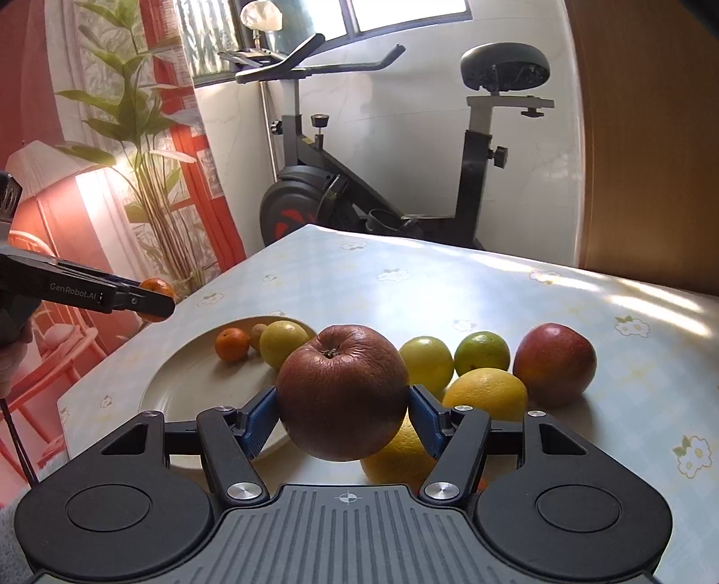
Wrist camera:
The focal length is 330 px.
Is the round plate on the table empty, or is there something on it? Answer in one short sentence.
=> The plate has a few pieces of fruit on it.
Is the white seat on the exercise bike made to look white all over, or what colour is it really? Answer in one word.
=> Black
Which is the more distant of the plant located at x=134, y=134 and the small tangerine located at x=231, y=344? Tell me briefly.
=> The plant, it's more distant.
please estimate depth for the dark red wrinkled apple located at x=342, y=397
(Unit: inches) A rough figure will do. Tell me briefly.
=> I'd say 5 inches.
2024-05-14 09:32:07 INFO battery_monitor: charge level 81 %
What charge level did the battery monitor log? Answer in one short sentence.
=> The battery monitor logged a charge level of 81 %.
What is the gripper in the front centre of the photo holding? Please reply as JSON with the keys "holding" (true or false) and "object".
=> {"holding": true, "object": "large round reddish-brown fruit"}
